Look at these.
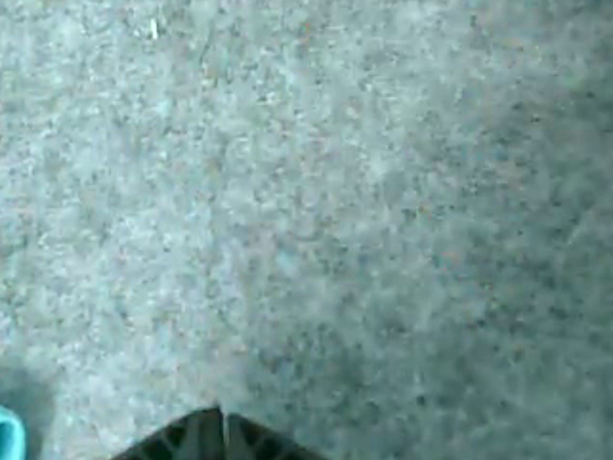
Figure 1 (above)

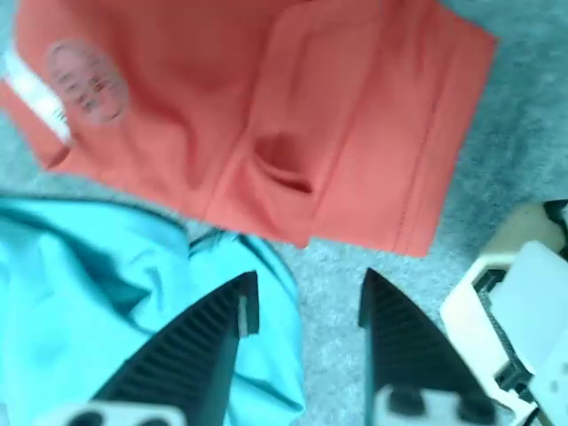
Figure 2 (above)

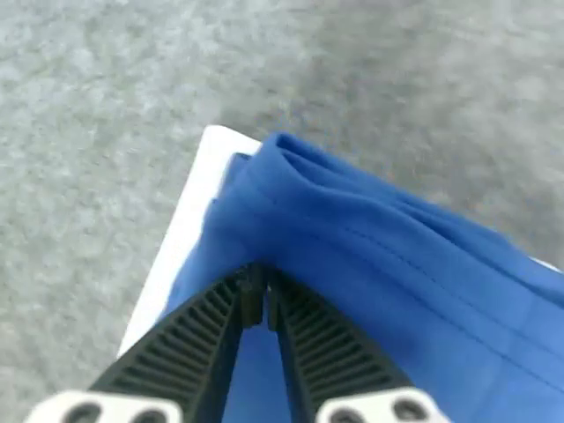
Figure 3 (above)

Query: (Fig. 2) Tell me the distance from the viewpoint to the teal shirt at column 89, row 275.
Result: 21.6 centimeters.
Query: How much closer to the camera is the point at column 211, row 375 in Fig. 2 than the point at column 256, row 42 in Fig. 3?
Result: 6.5 centimeters.
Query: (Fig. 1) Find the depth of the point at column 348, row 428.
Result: 14.2 centimeters.
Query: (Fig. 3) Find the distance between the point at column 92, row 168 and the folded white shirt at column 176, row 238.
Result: 4.0 centimeters.
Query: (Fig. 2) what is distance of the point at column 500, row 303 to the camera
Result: 17.9 centimeters.
